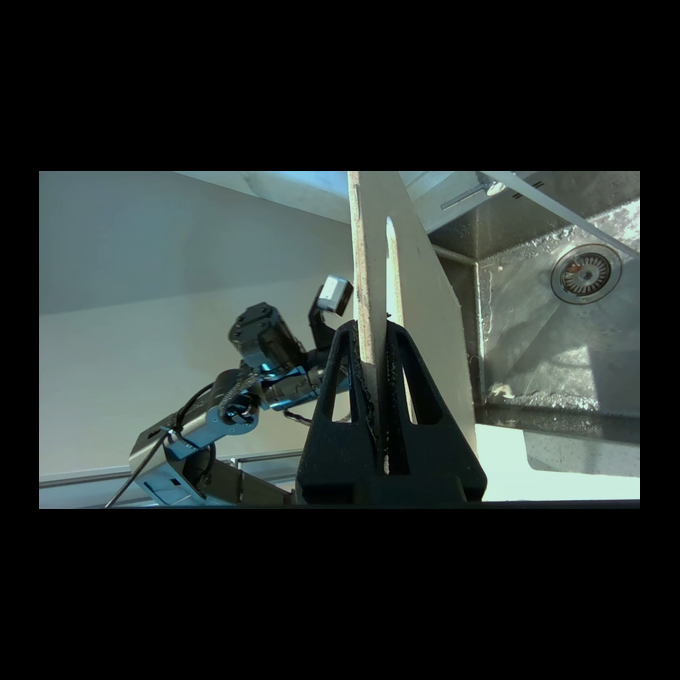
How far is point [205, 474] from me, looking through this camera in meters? Approx. 0.410 m
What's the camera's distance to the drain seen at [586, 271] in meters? Approx. 0.577 m
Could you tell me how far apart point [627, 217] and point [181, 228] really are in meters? Approx. 0.831 m
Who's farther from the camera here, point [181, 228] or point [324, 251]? Point [324, 251]
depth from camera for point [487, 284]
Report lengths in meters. Approx. 0.753 m
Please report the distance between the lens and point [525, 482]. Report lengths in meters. Approx. 0.427 m
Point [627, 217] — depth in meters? Approx. 0.529 m
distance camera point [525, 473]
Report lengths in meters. Approx. 0.427 m
